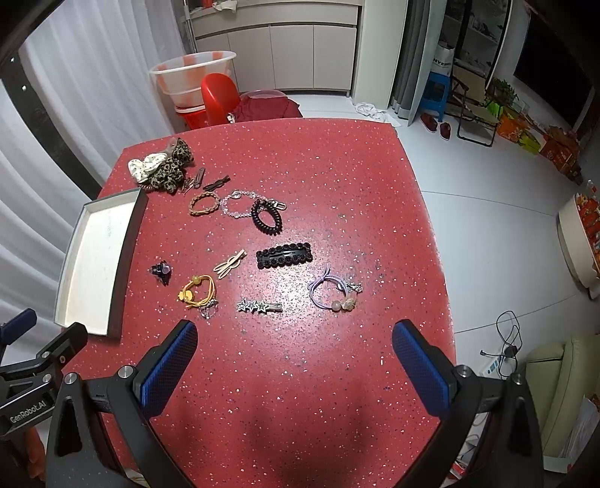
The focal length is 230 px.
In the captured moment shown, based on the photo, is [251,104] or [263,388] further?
[251,104]

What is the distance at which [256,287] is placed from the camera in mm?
321

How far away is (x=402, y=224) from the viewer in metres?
0.355

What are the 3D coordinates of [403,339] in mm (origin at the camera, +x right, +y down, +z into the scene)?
(51, 39, 93)

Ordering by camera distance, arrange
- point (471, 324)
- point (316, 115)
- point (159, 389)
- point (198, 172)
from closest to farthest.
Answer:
point (159, 389) < point (198, 172) < point (471, 324) < point (316, 115)

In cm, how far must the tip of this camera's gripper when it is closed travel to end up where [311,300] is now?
18.5

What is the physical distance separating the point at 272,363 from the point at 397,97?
1811mm

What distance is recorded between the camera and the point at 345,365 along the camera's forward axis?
27.3 cm

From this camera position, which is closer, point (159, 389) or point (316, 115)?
point (159, 389)

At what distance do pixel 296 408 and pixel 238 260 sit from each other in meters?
0.225

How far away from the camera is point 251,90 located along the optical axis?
4.698 feet

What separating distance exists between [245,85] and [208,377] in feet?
6.099

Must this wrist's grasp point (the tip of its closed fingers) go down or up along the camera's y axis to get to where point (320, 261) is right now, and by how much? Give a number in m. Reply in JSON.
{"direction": "up", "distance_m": 0.028}

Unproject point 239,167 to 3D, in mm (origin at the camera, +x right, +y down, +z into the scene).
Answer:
(-106, -174, 421)

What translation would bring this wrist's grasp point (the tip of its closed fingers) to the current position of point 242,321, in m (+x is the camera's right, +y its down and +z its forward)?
(-0.071, 0.053, 0.173)

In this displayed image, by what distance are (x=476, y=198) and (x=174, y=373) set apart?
1.594 metres

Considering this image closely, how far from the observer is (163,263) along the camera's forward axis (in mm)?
321

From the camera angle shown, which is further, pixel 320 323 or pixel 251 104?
pixel 251 104

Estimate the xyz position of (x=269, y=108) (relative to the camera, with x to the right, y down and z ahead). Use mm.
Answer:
(-111, -687, 916)

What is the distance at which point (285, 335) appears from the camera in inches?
11.51

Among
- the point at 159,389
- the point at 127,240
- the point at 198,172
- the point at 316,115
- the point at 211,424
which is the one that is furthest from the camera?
the point at 316,115

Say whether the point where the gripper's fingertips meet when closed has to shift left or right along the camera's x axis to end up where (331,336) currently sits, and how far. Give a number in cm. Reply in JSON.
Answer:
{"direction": "right", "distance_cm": 4.9}

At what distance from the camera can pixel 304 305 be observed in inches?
12.14

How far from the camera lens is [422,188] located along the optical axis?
110.4 centimetres

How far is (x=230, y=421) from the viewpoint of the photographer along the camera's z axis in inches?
9.59

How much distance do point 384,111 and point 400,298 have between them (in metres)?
1.681

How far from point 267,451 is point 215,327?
0.192 metres
